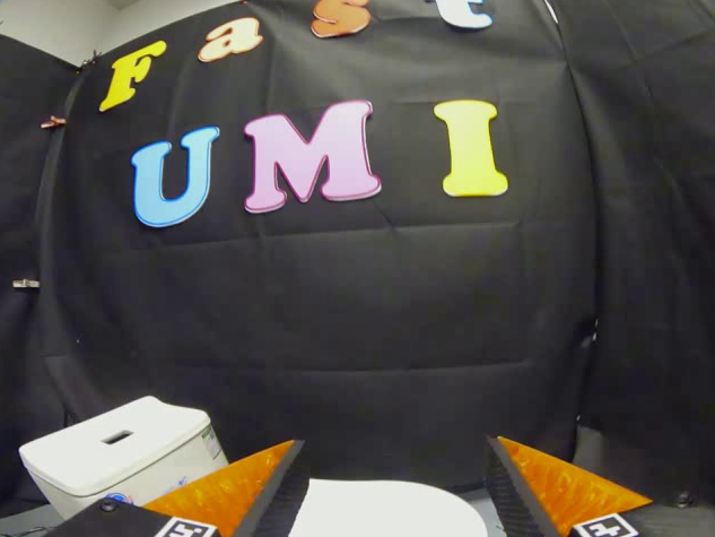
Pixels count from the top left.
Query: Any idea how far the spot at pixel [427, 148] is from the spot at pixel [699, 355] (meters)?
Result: 0.874m
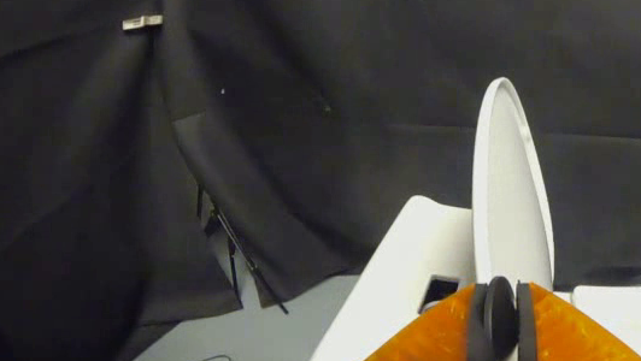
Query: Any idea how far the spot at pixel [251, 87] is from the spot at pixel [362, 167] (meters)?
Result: 0.396m
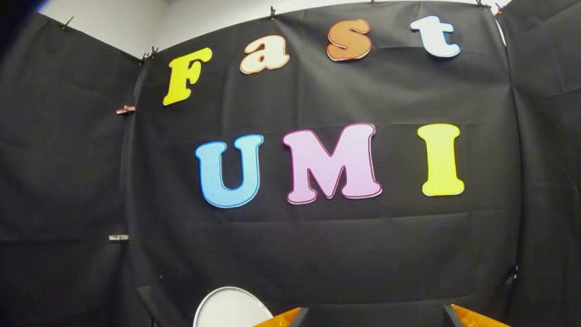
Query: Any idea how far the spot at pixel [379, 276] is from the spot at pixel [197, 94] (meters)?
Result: 1.260m
